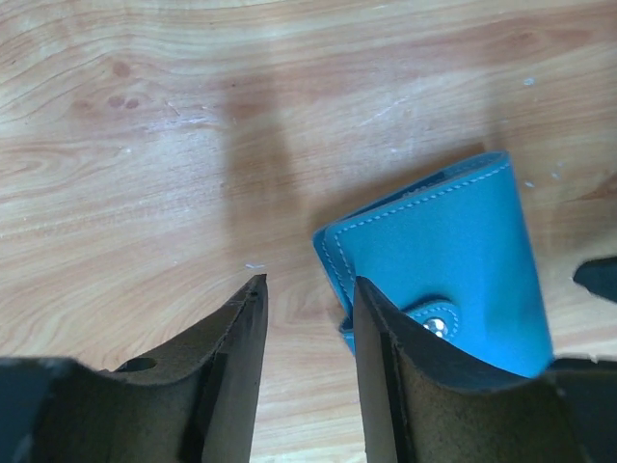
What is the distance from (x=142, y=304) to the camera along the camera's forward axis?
17.2 cm

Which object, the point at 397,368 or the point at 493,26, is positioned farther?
the point at 493,26

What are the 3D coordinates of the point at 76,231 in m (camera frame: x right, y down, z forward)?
(-0.088, 0.000, 0.159)

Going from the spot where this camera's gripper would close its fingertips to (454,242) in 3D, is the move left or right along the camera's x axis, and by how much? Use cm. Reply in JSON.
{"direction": "right", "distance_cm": 5.4}

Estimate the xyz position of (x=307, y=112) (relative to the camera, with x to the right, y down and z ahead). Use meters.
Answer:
(0.000, -0.043, 0.151)

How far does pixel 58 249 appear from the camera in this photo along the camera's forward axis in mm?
160

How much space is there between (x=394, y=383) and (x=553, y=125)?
13.5 cm

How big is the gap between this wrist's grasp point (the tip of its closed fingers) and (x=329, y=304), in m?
0.03

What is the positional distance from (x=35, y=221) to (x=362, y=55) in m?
0.14

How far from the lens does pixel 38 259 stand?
0.16 m

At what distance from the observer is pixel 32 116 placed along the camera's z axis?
0.470 ft

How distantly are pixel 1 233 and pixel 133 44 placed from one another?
0.09m

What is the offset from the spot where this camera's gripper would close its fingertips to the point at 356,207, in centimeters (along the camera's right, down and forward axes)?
(1.9, -2.8, 1.6)

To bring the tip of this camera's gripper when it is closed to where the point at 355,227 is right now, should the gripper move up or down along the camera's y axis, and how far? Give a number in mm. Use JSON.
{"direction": "up", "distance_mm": 21}

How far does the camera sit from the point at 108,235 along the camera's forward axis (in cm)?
16.0

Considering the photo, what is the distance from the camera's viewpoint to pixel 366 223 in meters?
0.15

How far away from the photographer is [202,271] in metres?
0.17

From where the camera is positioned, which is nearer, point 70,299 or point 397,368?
point 397,368

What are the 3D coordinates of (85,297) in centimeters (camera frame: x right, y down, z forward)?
(-9.0, 2.7, 16.9)

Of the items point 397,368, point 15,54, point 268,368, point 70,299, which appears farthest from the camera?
point 268,368

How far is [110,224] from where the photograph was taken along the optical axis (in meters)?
0.16

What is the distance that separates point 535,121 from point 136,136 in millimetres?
149

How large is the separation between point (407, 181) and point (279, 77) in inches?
2.45

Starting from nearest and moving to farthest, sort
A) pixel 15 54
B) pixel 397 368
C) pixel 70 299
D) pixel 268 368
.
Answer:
pixel 397 368
pixel 15 54
pixel 70 299
pixel 268 368

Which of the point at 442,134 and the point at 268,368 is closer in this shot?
the point at 442,134

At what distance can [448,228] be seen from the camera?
0.495 ft

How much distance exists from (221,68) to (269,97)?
19 millimetres
